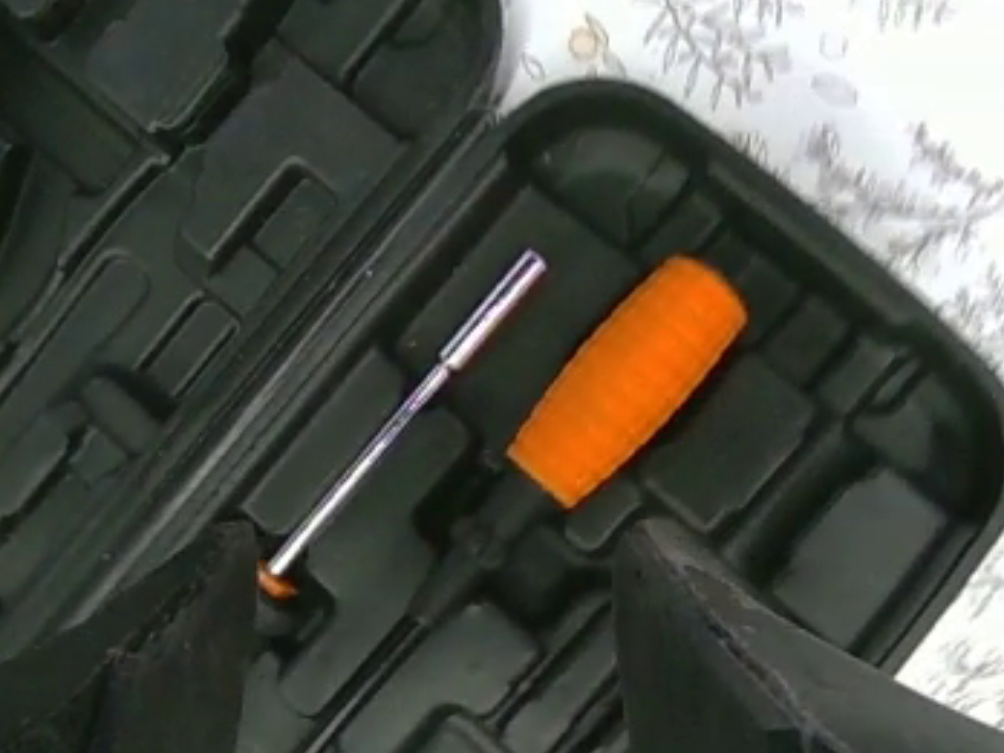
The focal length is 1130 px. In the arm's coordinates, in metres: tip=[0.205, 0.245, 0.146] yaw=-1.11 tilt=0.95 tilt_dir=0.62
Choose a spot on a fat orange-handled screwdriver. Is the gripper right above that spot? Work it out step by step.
Fat orange-handled screwdriver: pixel (662, 341)
Where the gripper would land: (545, 521)
Error right in the image ≈ 0.027 m
Error up in the image ≈ 0.041 m
Image right, in the arm's axes = (cos(yaw), sin(yaw)) = (cos(-1.11), sin(-1.11)) = (0.445, -0.896)
Image up, in the arm's axes = (-sin(yaw), cos(yaw)) = (0.896, 0.445)
Move = error right · image right + error up · image up = 0.027 · (0.445, -0.896) + 0.041 · (0.896, 0.445) = (0.049, -0.006) m
Goal = tip + move = (0.205, 0.245) + (0.049, -0.006) = (0.254, 0.239) m
Length of the move = √(0.049² + (-0.006)²) = 0.049 m
Lined up (within 0.02 m)? 0.049 ≥ 0.02, so no
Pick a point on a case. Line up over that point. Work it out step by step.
Case: pixel (154, 188)
Where the gripper would land: (545, 521)
Error right in the image ≈ -0.106 m
Error up in the image ≈ 0.088 m
Image right, in the arm's axes = (cos(yaw), sin(yaw)) = (cos(-1.11), sin(-1.11)) = (0.445, -0.896)
Image up, in the arm's axes = (-sin(yaw), cos(yaw)) = (0.896, 0.445)
Move = error right · image right + error up · image up = -0.106 · (0.445, -0.896) + 0.088 · (0.896, 0.445) = (0.032, 0.134) m
Goal = tip + move = (0.205, 0.245) + (0.032, 0.134) = (0.237, 0.379) m
Length of the move = √(0.032² + 0.134²) = 0.138 m
Lined up before moving (within 0.02 m)? 0.138 ≥ 0.02, so no
